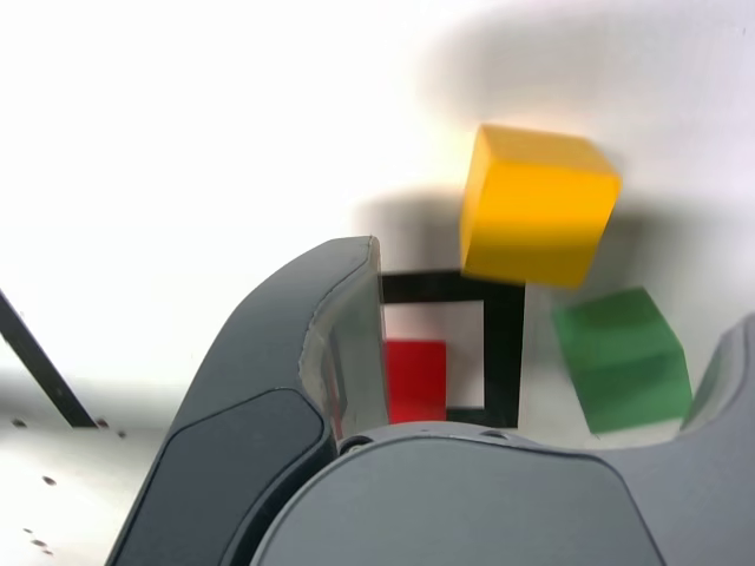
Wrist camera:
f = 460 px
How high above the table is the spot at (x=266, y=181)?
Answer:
Measured up from the table, the spot at (x=266, y=181) is at 0.000m.
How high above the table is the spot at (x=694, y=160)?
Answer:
Relative to the table, the height of the spot at (x=694, y=160) is 0.000m.
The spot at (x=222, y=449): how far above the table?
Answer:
Measured up from the table, the spot at (x=222, y=449) is at 0.135m.
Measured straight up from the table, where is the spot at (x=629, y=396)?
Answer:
Measured up from the table, the spot at (x=629, y=396) is at 0.039m.
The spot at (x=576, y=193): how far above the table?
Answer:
The spot at (x=576, y=193) is 0.042m above the table.
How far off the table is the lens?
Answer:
The lens's height over the table is 0.175m.
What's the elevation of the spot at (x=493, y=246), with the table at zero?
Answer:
Relative to the table, the height of the spot at (x=493, y=246) is 0.042m.
